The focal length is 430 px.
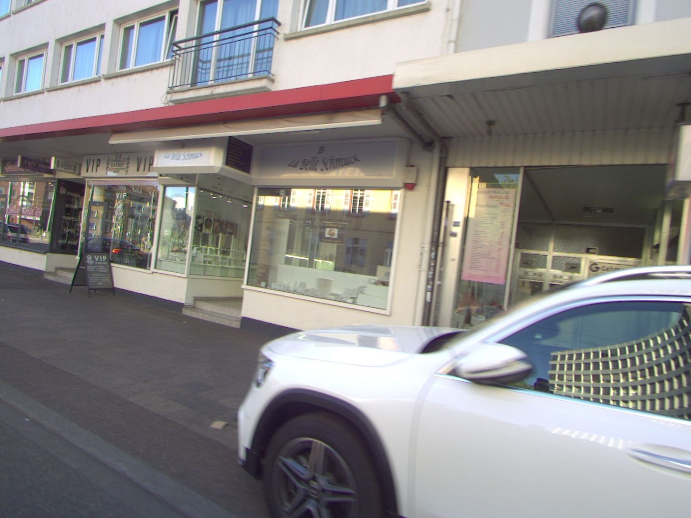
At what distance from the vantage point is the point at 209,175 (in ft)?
24.3

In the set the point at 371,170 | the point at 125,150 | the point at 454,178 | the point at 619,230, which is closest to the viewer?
the point at 454,178

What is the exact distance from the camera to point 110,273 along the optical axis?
33.4 feet

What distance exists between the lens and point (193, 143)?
749 centimetres

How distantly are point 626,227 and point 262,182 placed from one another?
7.35m

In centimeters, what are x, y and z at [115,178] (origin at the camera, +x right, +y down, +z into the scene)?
(-562, -190, 1035)

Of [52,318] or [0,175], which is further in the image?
[0,175]

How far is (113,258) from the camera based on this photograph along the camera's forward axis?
11.9 metres

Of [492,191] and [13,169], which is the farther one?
[13,169]

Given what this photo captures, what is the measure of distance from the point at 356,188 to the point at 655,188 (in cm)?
420

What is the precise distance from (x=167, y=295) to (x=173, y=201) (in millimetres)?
2060

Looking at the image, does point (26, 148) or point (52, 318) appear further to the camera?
point (26, 148)

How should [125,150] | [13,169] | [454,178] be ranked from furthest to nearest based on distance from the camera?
[13,169] > [125,150] > [454,178]

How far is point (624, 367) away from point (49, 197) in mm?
14200

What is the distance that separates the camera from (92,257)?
9.90 m

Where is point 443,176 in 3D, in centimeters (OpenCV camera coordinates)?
(140, -113, 617)

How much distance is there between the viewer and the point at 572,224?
30.6ft

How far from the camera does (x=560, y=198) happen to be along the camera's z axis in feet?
23.7

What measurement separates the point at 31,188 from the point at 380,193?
12.7m

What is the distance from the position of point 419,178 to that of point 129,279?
24.0ft

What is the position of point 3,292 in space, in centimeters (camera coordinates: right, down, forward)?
(-739, 70, 903)

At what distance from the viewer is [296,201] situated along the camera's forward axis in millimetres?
9079

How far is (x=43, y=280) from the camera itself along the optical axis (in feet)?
38.2
